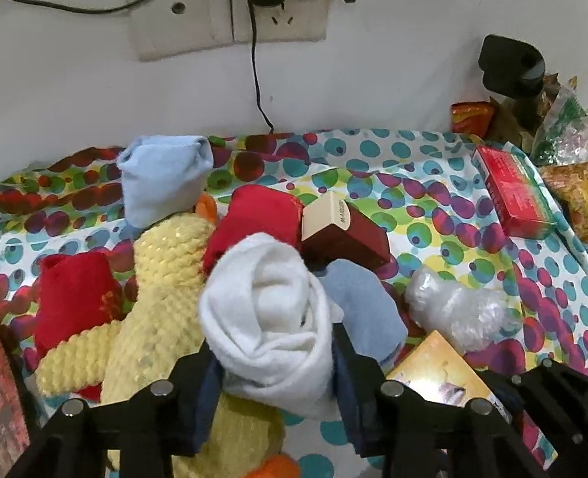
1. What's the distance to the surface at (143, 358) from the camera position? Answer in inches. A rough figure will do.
4
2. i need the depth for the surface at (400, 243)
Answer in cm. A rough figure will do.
24
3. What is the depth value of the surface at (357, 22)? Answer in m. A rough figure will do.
0.23
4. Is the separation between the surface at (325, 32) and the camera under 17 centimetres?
Nope
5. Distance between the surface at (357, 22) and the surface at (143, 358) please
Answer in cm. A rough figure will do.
31
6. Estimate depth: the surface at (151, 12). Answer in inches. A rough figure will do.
7
